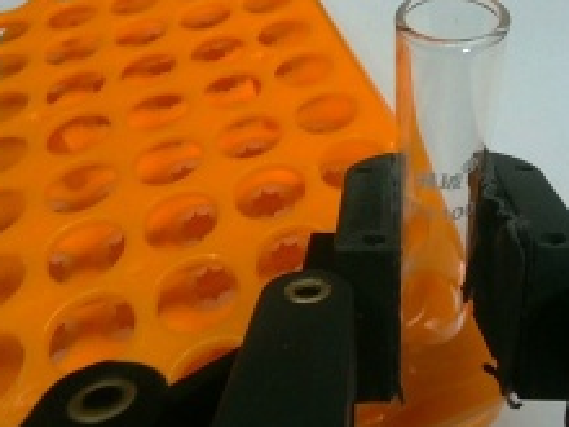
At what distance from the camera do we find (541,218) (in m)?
0.073

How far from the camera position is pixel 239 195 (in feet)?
0.484

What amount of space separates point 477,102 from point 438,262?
1.09 inches

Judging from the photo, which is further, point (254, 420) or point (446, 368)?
point (446, 368)

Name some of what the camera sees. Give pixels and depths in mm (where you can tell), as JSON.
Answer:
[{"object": "orange rack", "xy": [133, 169], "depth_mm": 160}, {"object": "clear glass test tube", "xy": [451, 91]}]

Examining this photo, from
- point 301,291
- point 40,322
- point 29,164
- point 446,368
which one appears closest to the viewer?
point 301,291

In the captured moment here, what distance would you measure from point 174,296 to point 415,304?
0.200 ft

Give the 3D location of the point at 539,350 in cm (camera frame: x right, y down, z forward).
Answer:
(3.5, 1.9, 7.3)

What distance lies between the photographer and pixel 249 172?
151mm

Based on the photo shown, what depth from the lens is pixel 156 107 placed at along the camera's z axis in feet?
0.580

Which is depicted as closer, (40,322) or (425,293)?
(425,293)

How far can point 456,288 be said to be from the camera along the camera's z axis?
0.283 ft

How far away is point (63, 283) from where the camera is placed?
13.9 cm

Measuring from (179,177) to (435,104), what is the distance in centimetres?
10.3

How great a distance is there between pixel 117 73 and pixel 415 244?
13.8 cm

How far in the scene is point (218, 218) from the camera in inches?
5.65

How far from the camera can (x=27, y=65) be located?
201 millimetres

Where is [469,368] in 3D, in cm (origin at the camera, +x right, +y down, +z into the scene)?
(3.3, 2.8, 9.8)
